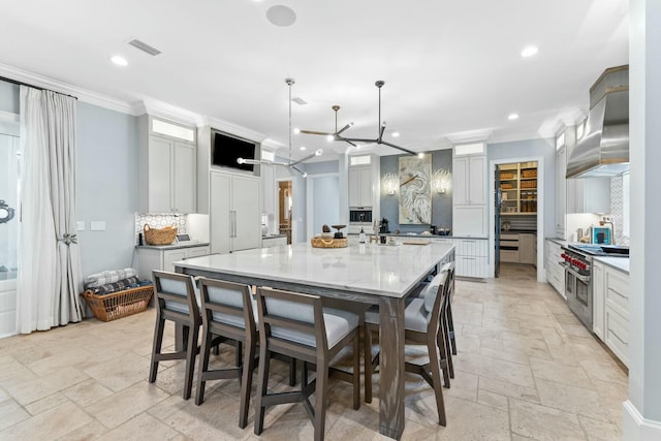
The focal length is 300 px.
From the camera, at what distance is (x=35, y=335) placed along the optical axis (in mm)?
3191

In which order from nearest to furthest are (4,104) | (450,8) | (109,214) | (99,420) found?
(99,420) < (450,8) < (4,104) < (109,214)

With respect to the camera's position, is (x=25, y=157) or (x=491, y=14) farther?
(x=25, y=157)

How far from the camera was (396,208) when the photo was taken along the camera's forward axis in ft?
22.9

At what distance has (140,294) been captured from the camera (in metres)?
3.91

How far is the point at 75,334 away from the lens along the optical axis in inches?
127

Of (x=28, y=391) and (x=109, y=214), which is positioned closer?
(x=28, y=391)

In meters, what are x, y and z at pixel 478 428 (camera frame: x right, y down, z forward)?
(0.85, 1.20, 1.75)

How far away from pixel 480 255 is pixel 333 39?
4654 millimetres

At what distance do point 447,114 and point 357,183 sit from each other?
274cm

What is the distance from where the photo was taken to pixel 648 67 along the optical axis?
4.78 ft

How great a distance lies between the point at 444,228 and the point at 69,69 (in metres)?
6.29

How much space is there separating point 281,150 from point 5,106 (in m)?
4.36

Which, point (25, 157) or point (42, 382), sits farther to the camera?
point (25, 157)

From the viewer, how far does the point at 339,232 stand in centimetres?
377

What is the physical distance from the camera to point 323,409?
158 centimetres

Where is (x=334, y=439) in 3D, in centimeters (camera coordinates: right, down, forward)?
(2, 119, 165)

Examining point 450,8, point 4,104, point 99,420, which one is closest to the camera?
point 99,420

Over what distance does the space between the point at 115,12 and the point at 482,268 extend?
6089 mm

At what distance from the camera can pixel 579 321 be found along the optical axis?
3539mm

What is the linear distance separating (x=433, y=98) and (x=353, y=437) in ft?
12.5

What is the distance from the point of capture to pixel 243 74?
3.30 m

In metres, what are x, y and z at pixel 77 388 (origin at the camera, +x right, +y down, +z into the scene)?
(-1.80, 1.20, 2.17)
